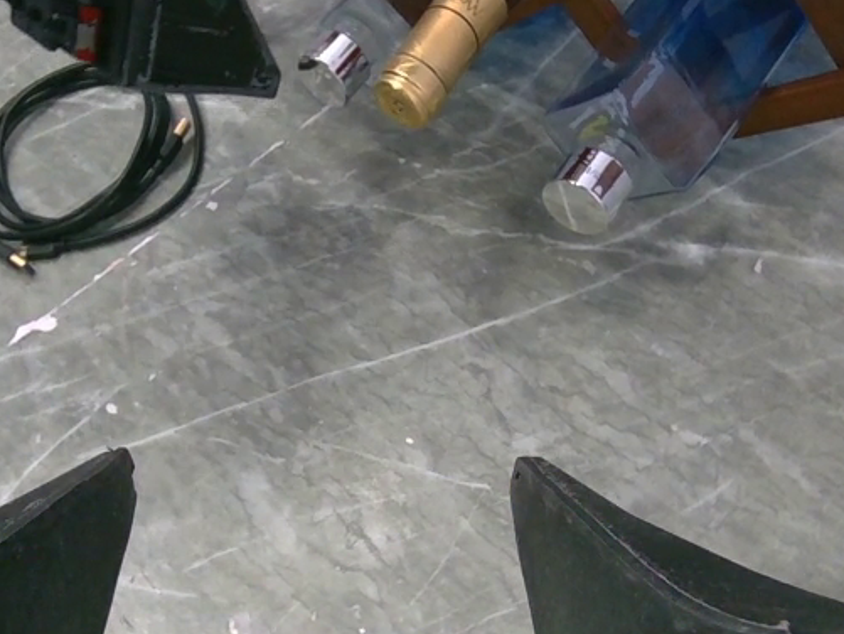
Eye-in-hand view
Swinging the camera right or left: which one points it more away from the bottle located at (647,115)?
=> Left.
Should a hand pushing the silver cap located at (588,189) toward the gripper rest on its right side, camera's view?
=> Yes.
